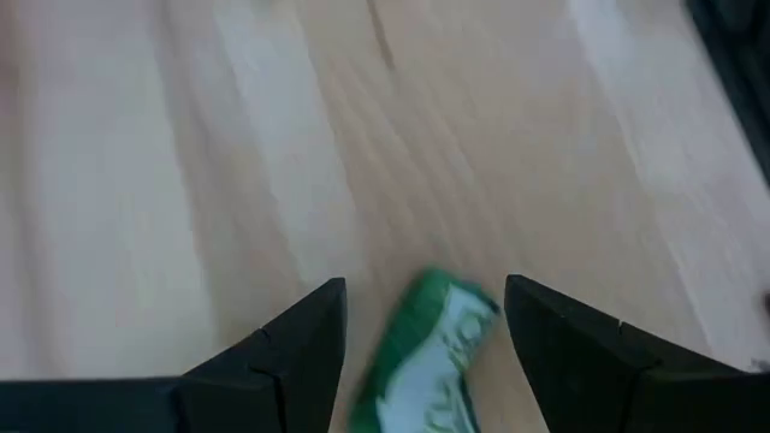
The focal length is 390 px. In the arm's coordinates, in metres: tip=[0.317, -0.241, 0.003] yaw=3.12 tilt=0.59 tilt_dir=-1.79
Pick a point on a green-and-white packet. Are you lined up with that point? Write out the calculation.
Green-and-white packet: pixel (413, 401)
Going straight down, the gripper lands at: (424, 288)
Error right in the image: about -0.004 m
Error up in the image: about -0.029 m
Image right, in the arm's axes = (cos(yaw), sin(yaw)) = (cos(3.12), sin(3.12)) = (-1.000, 0.022)
Image up, in the arm's axes = (-sin(yaw), cos(yaw)) = (-0.022, -1.000)
Move = error right * image right + error up * image up = -0.004 * (-1.000, 0.022) + (-0.029) * (-0.022, -1.000) = (0.005, 0.029) m
New position = tip + move = (0.317, -0.241) + (0.005, 0.029) = (0.322, -0.212) m
Length of the move = sqrt(0.005^2 + 0.029^2) = 0.029 m
Lined up (within 0.02 m)? 0.029 >= 0.02, so no
